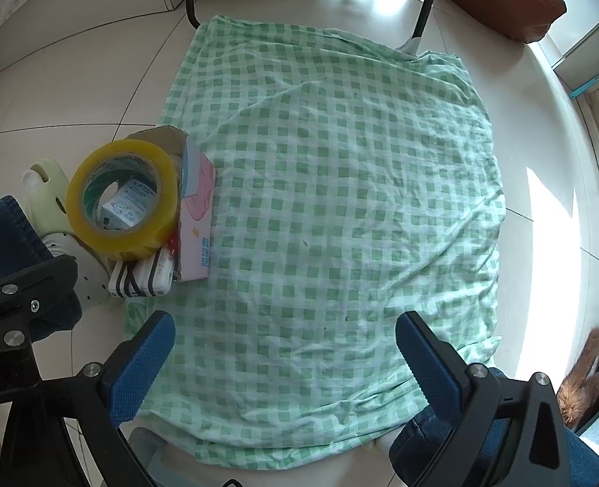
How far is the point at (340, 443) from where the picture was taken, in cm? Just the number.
29.8

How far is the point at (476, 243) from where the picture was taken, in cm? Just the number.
34.8

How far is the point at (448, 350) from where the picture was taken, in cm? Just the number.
7.9

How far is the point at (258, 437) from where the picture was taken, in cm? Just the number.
28.9

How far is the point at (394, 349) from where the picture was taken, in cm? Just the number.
34.0

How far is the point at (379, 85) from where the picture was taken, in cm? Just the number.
38.3

